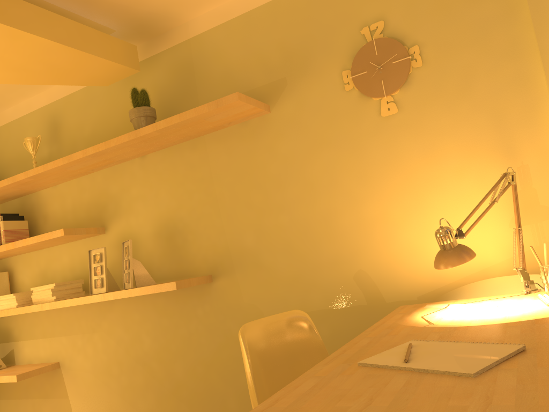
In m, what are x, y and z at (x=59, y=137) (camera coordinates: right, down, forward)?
(-1.44, -0.46, 3.19)

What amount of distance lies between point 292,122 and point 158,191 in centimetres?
93

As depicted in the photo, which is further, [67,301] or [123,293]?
[67,301]

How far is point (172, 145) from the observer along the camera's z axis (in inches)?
107

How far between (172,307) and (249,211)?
0.74 metres

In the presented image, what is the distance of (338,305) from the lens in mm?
2235

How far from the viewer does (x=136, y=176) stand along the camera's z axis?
112 inches

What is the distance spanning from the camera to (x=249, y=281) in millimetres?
2467

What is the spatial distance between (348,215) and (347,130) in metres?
0.40

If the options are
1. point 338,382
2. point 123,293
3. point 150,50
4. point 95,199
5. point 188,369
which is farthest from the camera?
point 95,199

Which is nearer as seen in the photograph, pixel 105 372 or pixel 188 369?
pixel 188 369

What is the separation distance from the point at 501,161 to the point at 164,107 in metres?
1.81

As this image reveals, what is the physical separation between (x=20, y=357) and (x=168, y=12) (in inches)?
101

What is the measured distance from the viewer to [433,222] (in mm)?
2038

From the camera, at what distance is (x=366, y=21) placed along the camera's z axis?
219cm

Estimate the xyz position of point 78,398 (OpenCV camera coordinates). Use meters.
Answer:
(-1.26, 1.24, 3.06)

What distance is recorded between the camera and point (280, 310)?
2.38m

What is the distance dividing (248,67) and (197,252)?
1.04 metres

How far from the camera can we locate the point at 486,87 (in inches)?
76.8

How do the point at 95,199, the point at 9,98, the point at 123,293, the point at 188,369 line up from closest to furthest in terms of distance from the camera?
the point at 123,293, the point at 188,369, the point at 95,199, the point at 9,98

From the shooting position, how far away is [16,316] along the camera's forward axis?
3372 mm

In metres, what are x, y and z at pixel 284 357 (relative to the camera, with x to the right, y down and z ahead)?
(0.04, 0.58, 1.81)
